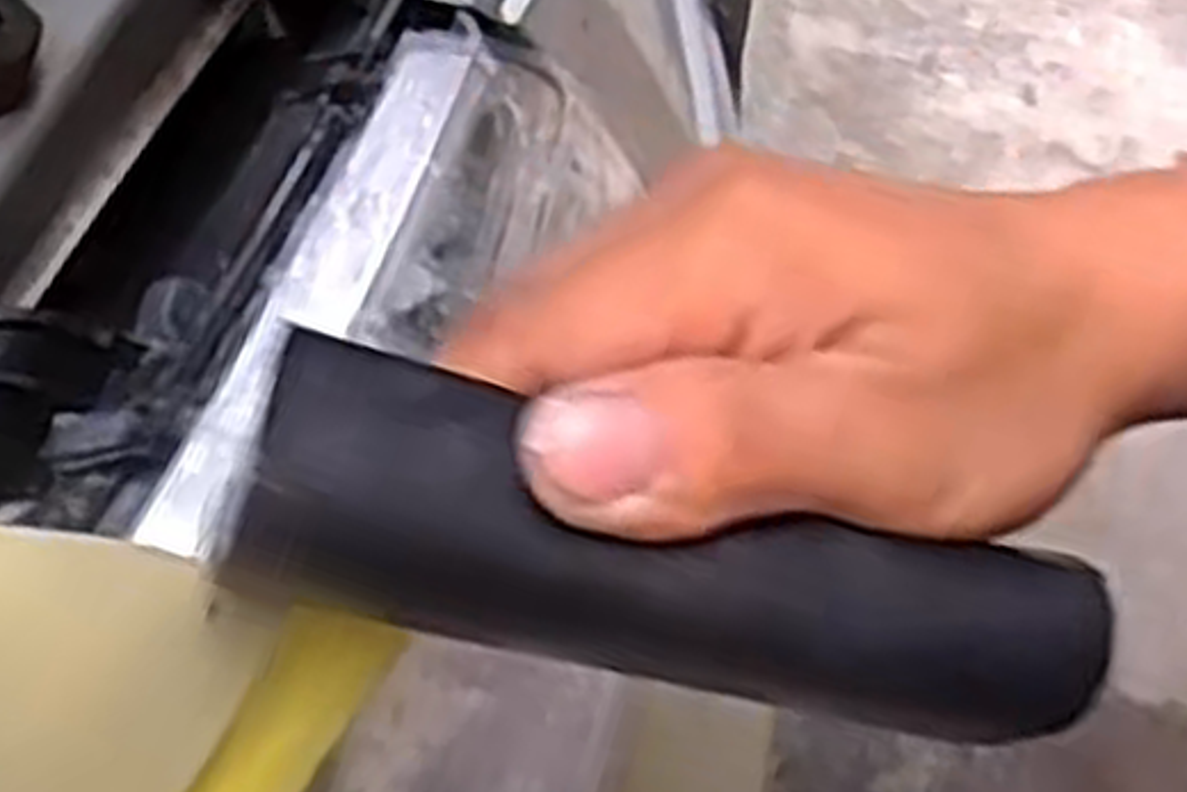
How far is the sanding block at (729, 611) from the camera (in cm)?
26.3
